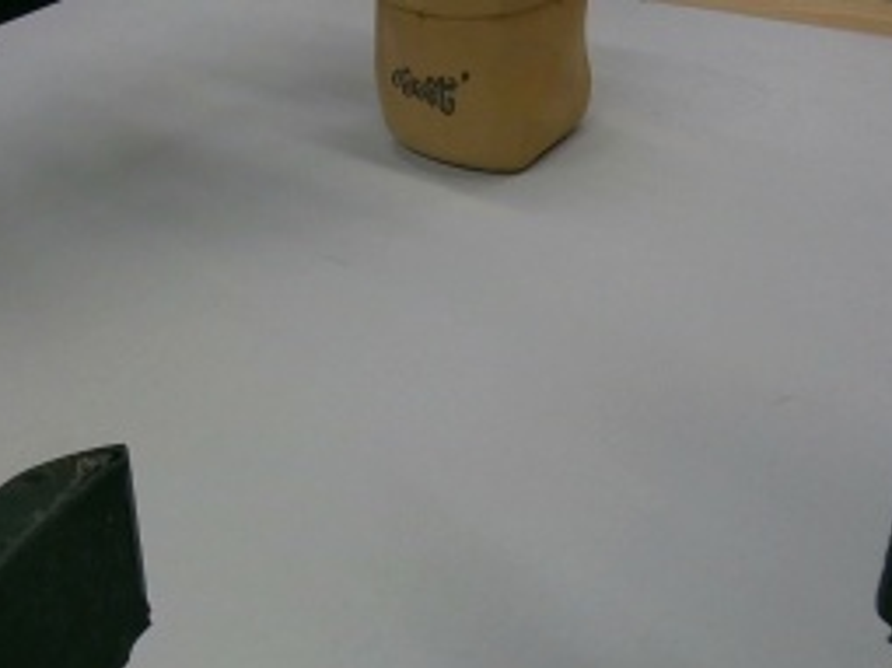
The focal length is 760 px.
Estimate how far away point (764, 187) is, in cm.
26.1
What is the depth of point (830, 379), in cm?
19.5
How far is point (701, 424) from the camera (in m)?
0.19
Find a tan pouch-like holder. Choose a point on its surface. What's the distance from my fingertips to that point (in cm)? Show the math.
Where the fingertips would meet: at (499, 463), depth ≈ 11.2 cm
Tan pouch-like holder: at (480, 61), depth ≈ 26.2 cm
Ahead = object depth − fingertip depth = 26.2 − 11.2 = 15.0 cm
Right of the fingertips ≈ 0.5 cm
Down from the fingertips ≈ -13.0 cm
Straight-line distance = √(ahead² + right² + down²) = √(15.0² + 0.5² + (-13.0)²) = 19.9 cm
